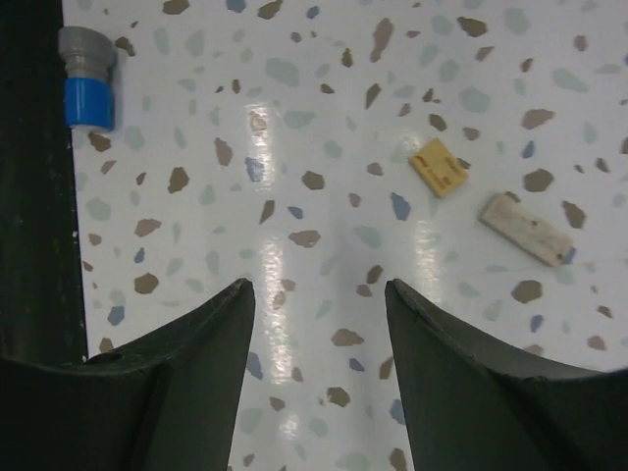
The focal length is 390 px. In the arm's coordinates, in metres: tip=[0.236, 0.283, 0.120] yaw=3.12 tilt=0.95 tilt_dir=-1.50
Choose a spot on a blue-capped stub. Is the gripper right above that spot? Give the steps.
Blue-capped stub: at (88, 95)
Spot straight below the gripper: (339, 279)
Error right in the picture ≈ -0.170 m
Error up in the picture ≈ 0.124 m
Picture right, in the arm's axes = (cos(yaw), sin(yaw)) = (cos(3.12), sin(3.12)) = (-1.000, 0.022)
Picture up, in the arm's axes = (-sin(yaw), cos(yaw)) = (-0.022, -1.000)
Move = error right · picture right + error up · picture up = -0.170 · (-1.000, 0.022) + 0.124 · (-0.022, -1.000) = (0.167, -0.128) m
New position = tip + move = (0.236, 0.283) + (0.167, -0.128) = (0.403, 0.155) m
Distance to move = √(0.167² + (-0.128)²) = 0.210 m
Lined up (within 0.02 m)? 0.210 ≥ 0.02, so no
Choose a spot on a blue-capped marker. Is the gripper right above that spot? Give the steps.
Blue-capped marker: at (85, 49)
Spot straight below the gripper: (339, 279)
Error right in the picture ≈ -0.169 m
Error up in the picture ≈ 0.154 m
Picture right, in the arm's axes = (cos(yaw), sin(yaw)) = (cos(3.12), sin(3.12)) = (-1.000, 0.022)
Picture up, in the arm's axes = (-sin(yaw), cos(yaw)) = (-0.022, -1.000)
Move = error right · picture right + error up · picture up = -0.169 · (-1.000, 0.022) + 0.154 · (-0.022, -1.000) = (0.166, -0.158) m
New position = tip + move = (0.236, 0.283) + (0.166, -0.158) = (0.402, 0.125) m
Distance to move = √(0.166² + (-0.158)²) = 0.229 m
Lined up (within 0.02 m)? 0.229 ≥ 0.02, so no
